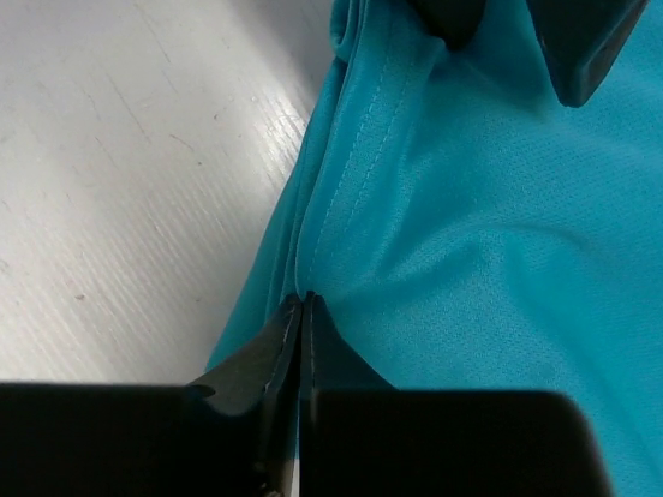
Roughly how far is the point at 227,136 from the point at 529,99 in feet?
0.369

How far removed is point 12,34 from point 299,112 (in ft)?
0.361

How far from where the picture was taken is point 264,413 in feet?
0.190

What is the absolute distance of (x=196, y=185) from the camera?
17.9 cm

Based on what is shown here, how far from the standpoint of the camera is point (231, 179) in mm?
179

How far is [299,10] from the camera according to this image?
0.177m

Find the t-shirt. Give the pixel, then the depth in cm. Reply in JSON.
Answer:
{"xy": [505, 235], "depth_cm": 17.3}

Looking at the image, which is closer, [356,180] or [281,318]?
[281,318]

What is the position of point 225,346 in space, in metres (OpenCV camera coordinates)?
(-0.040, 0.037, 0.178)

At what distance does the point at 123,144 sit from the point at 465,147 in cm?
12.8

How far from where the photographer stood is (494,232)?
173 mm

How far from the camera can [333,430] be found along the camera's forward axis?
1.25 inches

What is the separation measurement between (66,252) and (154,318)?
42 mm

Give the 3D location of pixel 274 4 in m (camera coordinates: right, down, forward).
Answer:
(-0.022, -0.092, 0.177)

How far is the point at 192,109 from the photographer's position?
0.177 meters

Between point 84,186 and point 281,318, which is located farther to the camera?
point 84,186

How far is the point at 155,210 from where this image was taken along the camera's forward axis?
0.585ft
